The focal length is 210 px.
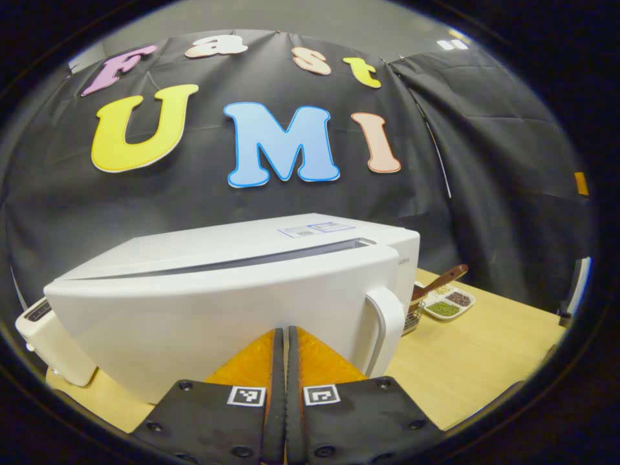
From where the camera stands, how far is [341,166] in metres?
0.686

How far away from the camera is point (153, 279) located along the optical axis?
113mm

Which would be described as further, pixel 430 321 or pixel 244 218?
pixel 244 218

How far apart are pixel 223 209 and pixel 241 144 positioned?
22.4 cm

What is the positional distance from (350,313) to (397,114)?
1.112 metres

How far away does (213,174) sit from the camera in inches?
19.66

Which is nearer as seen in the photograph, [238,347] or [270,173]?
[238,347]

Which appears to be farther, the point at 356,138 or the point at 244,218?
the point at 356,138

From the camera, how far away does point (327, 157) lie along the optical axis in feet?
2.167

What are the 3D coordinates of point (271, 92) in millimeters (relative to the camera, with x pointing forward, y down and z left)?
(548, -547, 110)

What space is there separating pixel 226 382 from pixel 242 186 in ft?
1.805

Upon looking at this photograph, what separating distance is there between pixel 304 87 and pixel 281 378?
88.0 cm

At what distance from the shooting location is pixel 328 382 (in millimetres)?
73

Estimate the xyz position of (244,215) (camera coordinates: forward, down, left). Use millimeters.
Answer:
(552, -56, 183)

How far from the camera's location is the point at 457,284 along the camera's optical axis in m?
0.529

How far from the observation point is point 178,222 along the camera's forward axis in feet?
1.510

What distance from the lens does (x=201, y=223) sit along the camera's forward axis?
0.494m

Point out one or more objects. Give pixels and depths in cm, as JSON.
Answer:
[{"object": "microwave door", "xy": [207, 316], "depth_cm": 11.8}]
